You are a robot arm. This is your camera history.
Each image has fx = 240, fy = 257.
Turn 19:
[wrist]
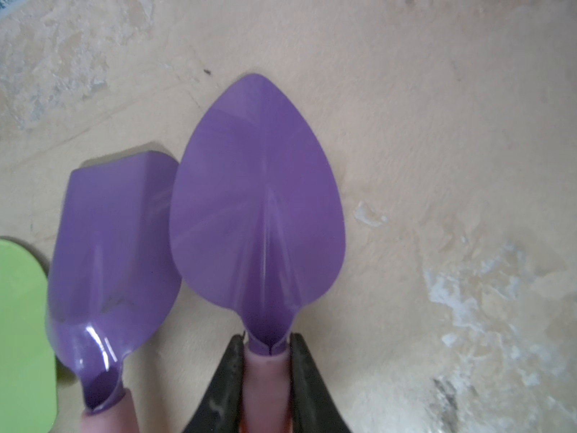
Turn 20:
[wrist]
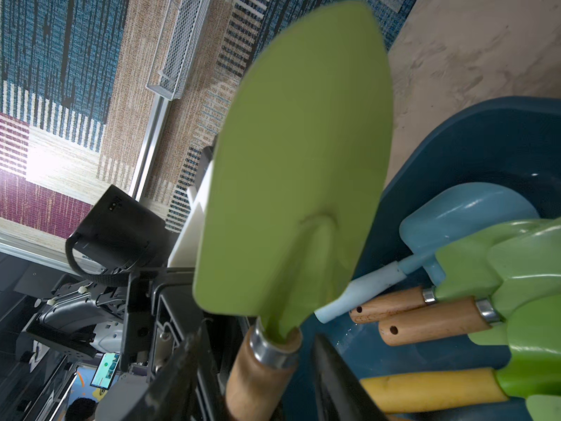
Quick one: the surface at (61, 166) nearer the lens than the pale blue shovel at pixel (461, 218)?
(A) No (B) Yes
A
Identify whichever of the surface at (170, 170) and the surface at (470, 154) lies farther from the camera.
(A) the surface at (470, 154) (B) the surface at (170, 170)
B
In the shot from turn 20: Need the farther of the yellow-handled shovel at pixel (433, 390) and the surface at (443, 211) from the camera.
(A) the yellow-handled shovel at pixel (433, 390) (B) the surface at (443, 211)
B
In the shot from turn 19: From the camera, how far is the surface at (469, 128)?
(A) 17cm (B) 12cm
B
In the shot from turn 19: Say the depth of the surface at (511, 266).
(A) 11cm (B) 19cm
A
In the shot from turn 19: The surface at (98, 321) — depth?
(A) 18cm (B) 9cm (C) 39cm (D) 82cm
B
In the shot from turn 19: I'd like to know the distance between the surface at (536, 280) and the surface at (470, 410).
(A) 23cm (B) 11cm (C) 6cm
C
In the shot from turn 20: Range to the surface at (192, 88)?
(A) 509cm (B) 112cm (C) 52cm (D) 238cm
C
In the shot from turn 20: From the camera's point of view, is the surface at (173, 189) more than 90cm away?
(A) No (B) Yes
A
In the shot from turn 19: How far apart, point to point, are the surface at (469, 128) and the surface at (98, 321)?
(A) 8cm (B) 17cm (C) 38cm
B
